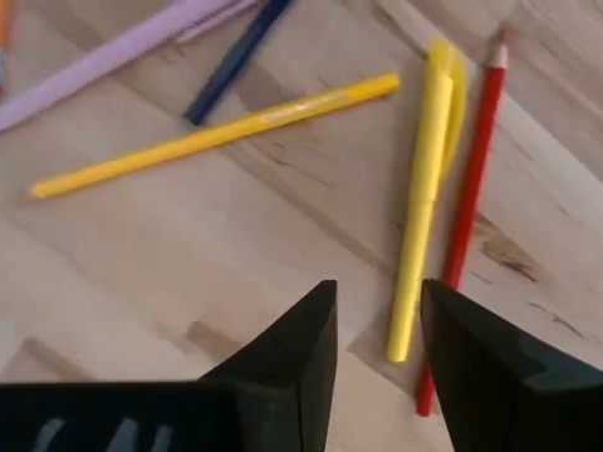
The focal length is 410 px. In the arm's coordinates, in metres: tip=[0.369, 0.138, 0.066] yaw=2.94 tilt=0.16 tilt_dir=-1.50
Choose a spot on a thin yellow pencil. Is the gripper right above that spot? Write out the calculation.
Thin yellow pencil: pixel (219, 133)
Spot straight below the gripper: (376, 234)
Error right in the picture ≈ -0.066 m
Error up in the picture ≈ 0.044 m
Picture right, in the arm's axes = (cos(yaw), sin(yaw)) = (cos(2.94), sin(2.94)) = (-0.980, 0.200)
Picture up, in the arm's axes = (-sin(yaw), cos(yaw)) = (-0.200, -0.980)
Move = error right * picture right + error up * picture up = -0.066 * (-0.980, 0.200) + 0.044 * (-0.200, -0.980) = (0.056, -0.056) m
New position = tip + move = (0.369, 0.138) + (0.056, -0.056) = (0.425, 0.082) m
Distance to move = sqrt(0.056^2 + (-0.056)^2) = 0.079 m
Lined up (within 0.02 m)? 0.079 >= 0.02, so no
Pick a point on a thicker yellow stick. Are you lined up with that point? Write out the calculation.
Thicker yellow stick: pixel (423, 200)
Spot straight below the gripper: (376, 234)
Error right in the picture ≈ 0.019 m
Error up in the picture ≈ 0.017 m
Picture right, in the arm's axes = (cos(yaw), sin(yaw)) = (cos(2.94), sin(2.94)) = (-0.980, 0.200)
Picture up, in the arm's axes = (-sin(yaw), cos(yaw)) = (-0.200, -0.980)
Move = error right * picture right + error up * picture up = 0.019 * (-0.980, 0.200) + 0.017 * (-0.200, -0.980) = (-0.022, -0.013) m
New position = tip + move = (0.369, 0.138) + (-0.022, -0.013) = (0.347, 0.125) m
Distance to move = sqrt((-0.022)^2 + (-0.013)^2) = 0.026 m
Lined up (within 0.02 m)? 0.026 >= 0.02, so no
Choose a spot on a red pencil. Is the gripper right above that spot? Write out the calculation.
Red pencil: pixel (470, 188)
Spot straight below the gripper: (376, 234)
Error right in the picture ≈ 0.040 m
Error up in the picture ≈ 0.020 m
Picture right, in the arm's axes = (cos(yaw), sin(yaw)) = (cos(2.94), sin(2.94)) = (-0.980, 0.200)
Picture up, in the arm's axes = (-sin(yaw), cos(yaw)) = (-0.200, -0.980)
Move = error right * picture right + error up * picture up = 0.040 * (-0.980, 0.200) + 0.020 * (-0.200, -0.980) = (-0.043, -0.012) m
New position = tip + move = (0.369, 0.138) + (-0.043, -0.012) = (0.326, 0.126) m
Distance to move = sqrt((-0.043)^2 + (-0.012)^2) = 0.045 m
Lined up (within 0.02 m)? 0.045 >= 0.02, so no
